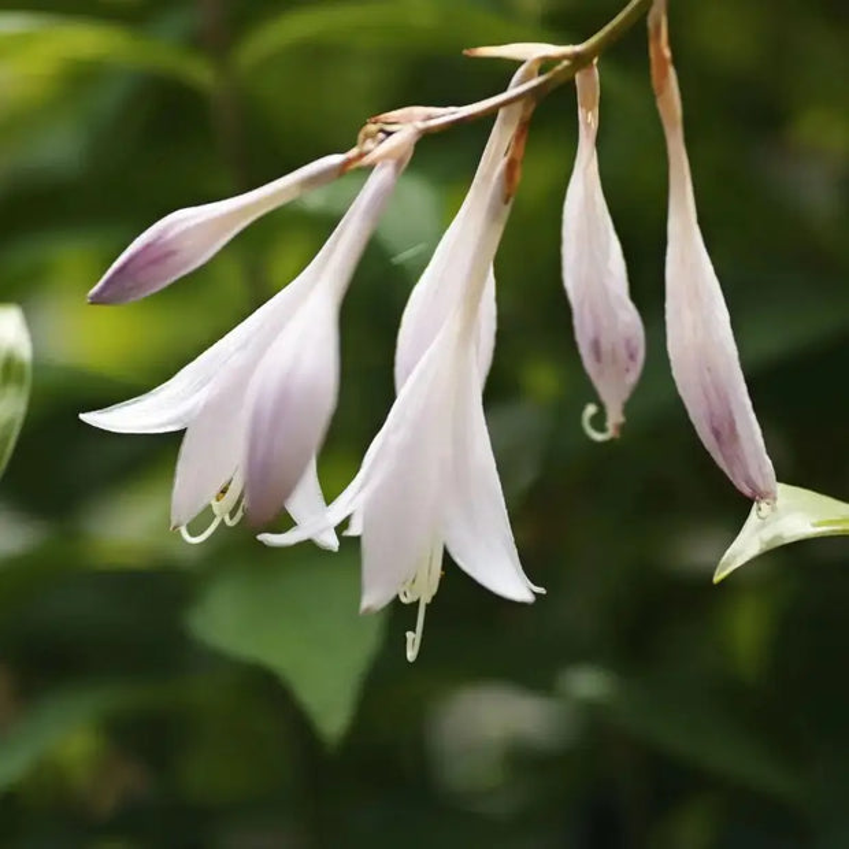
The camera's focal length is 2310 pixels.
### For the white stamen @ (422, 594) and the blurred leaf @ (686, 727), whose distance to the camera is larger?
The blurred leaf, I'd say.

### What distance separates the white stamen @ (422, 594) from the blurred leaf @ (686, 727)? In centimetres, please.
It's about 10.9 cm.

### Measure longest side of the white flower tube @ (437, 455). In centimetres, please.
Maybe 4.8 cm.

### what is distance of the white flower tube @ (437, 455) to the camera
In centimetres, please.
21.9 cm.

